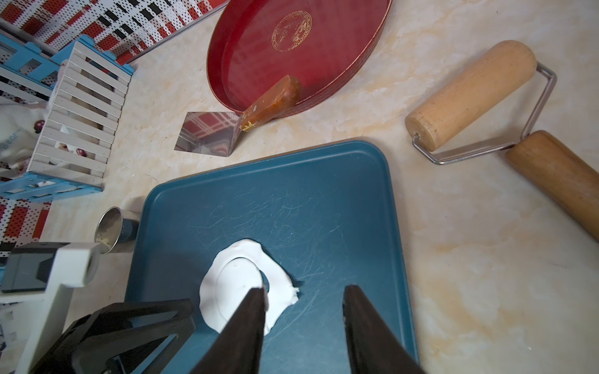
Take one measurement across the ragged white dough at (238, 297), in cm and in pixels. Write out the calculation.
Real size: about 10.3 cm
Endpoints: (211, 328), (273, 260)
Size in the image = sqrt((273 - 211)^2 + (328 - 260)^2) = 92 px
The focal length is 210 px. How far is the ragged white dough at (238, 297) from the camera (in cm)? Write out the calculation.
Depth = focal length * real size / size in the image = 210 * 10.3 / 92 = 23.5 cm
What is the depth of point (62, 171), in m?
0.394
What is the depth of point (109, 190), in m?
0.425
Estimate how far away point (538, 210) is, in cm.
16.4
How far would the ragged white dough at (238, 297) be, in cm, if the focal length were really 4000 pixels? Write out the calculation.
Depth = focal length * real size / size in the image = 4000 * 10.3 / 92 = 447.8 cm
